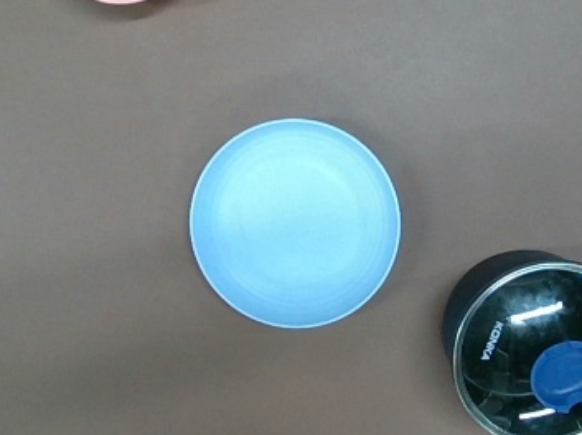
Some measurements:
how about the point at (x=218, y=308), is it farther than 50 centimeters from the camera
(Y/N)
Y
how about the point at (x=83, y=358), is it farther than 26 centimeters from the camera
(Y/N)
Y
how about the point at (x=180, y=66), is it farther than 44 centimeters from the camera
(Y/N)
Y
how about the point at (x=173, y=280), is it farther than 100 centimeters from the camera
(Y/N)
N
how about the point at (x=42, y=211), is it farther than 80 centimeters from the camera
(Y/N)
N
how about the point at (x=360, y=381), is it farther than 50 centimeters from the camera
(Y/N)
Y
